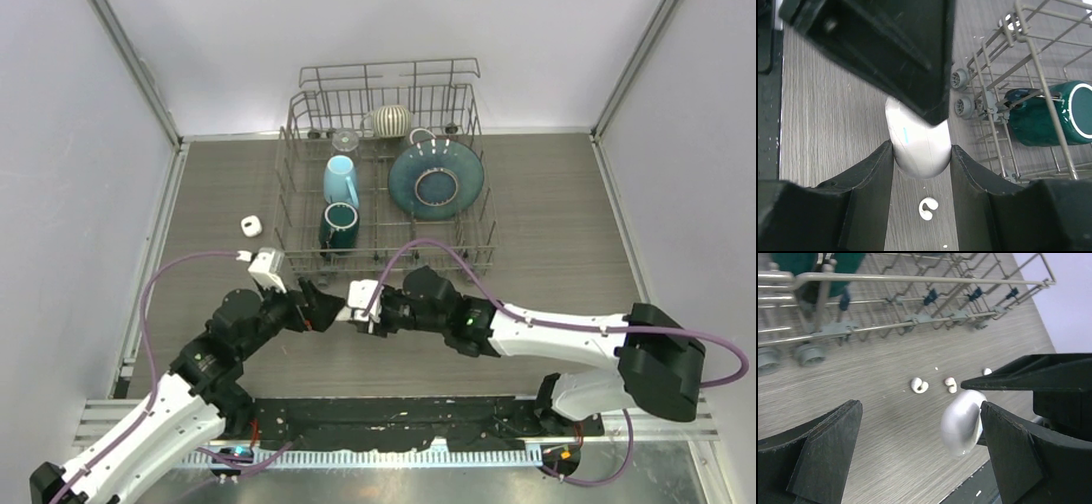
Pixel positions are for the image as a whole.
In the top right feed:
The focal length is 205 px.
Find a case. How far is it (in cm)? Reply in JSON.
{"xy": [917, 144], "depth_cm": 12.8}
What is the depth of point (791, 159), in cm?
24.1
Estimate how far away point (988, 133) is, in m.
0.338
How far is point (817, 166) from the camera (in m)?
0.248
